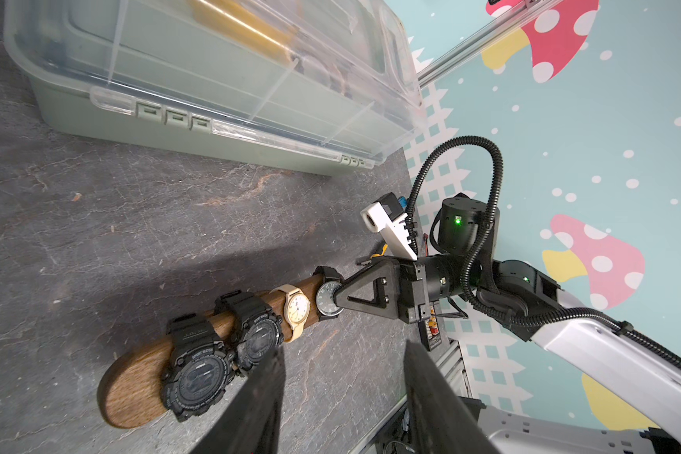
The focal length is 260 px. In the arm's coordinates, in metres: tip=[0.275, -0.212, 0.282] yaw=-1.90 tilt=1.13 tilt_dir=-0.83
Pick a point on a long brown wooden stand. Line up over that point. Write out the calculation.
Long brown wooden stand: at (136, 379)
Where the gripper would land: (189, 353)
Error right in the image ≈ -0.027 m
Error up in the image ≈ -0.014 m
Image right, in the arm's axes = (cos(yaw), sin(yaw)) = (cos(-1.90), sin(-1.90)) = (-0.323, -0.946)
Image up, in the arm's axes = (-sin(yaw), cos(yaw)) = (0.946, -0.323)
Move = error right × image right + error up × image up = -0.027 × (-0.323, -0.946) + (-0.014) × (0.946, -0.323) = (-0.005, 0.030) m
Goal = tip + move = (0.275, -0.212) + (-0.005, 0.030) = (0.270, -0.182) m
Distance to move = √((-0.005)² + 0.030²) = 0.030 m
Already lined up (within 0.02 m)? 0.030 ≥ 0.02, so no
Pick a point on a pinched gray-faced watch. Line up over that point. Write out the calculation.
Pinched gray-faced watch: at (328, 298)
Where the gripper would land: (189, 353)
Error right in the image ≈ 0.149 m
Error up in the image ≈ 0.055 m
Image right, in the arm's axes = (cos(yaw), sin(yaw)) = (cos(-1.90), sin(-1.90)) = (-0.323, -0.946)
Image up, in the arm's axes = (-sin(yaw), cos(yaw)) = (0.946, -0.323)
Move = error right × image right + error up × image up = 0.149 × (-0.323, -0.946) + 0.055 × (0.946, -0.323) = (0.004, -0.159) m
Goal = tip + move = (0.275, -0.212) + (0.004, -0.159) = (0.279, -0.371) m
Distance to move = √(0.004² + (-0.159)²) = 0.159 m
Already lined up (within 0.02 m)? 0.159 ≥ 0.02, so no
